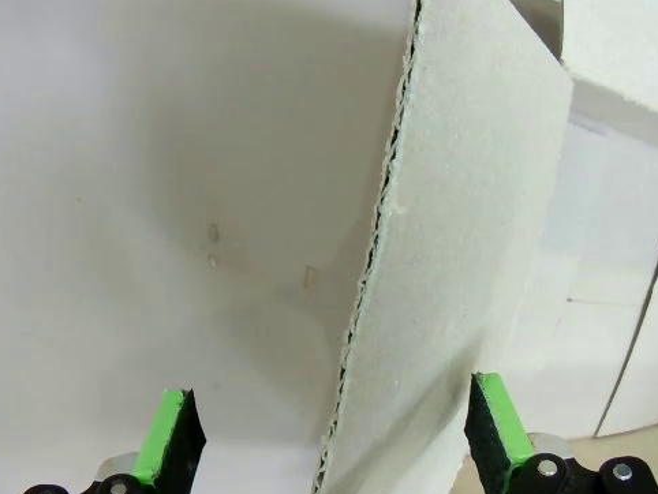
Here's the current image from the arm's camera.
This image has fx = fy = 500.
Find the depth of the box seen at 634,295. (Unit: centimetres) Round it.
Depth: 33 cm.

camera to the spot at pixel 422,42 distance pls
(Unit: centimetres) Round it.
Estimated at 9 cm.

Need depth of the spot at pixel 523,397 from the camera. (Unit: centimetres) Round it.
Roughly 33 cm from the viewpoint.

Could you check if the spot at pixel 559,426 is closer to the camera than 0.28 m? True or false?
false

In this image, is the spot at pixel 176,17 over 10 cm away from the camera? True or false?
true

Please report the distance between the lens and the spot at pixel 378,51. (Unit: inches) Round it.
10 in.

